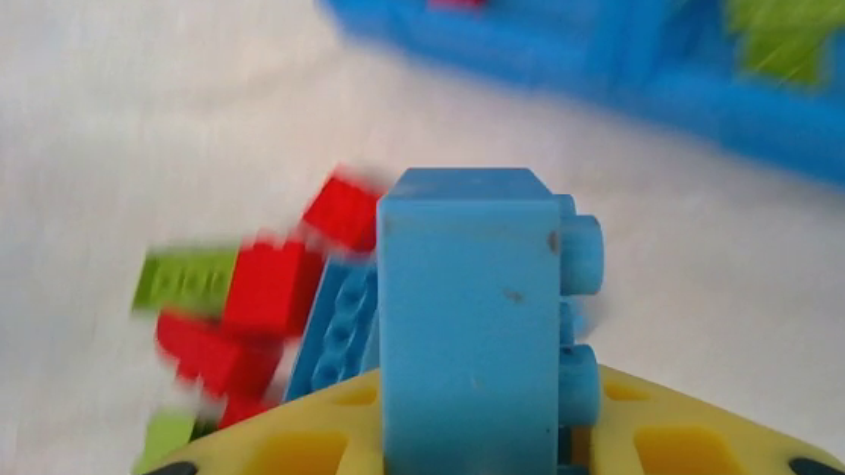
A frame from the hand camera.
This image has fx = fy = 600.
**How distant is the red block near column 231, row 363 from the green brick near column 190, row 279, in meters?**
0.067 meters.

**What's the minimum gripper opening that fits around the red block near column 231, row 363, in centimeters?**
2.5 centimeters.

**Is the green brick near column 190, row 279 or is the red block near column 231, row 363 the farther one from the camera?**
The green brick.

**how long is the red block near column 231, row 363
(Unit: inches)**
2.0 inches.

